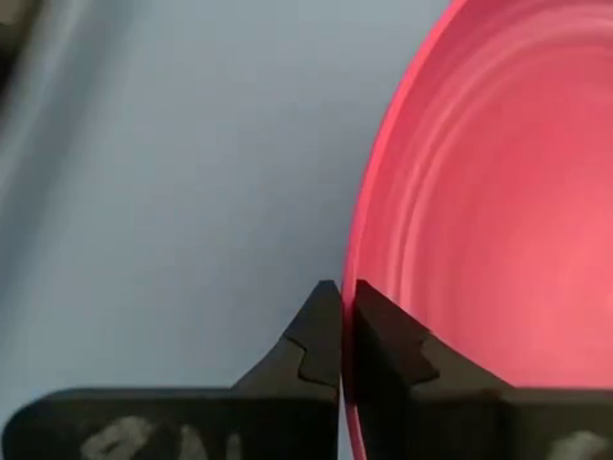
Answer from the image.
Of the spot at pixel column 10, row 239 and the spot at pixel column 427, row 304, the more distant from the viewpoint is the spot at pixel column 10, row 239.
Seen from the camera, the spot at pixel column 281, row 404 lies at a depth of 1.3 inches.
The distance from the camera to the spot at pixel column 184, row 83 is 8.8 inches.
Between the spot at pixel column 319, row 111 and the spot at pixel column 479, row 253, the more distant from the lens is the spot at pixel column 319, row 111.
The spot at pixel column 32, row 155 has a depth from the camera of 7.2 inches.
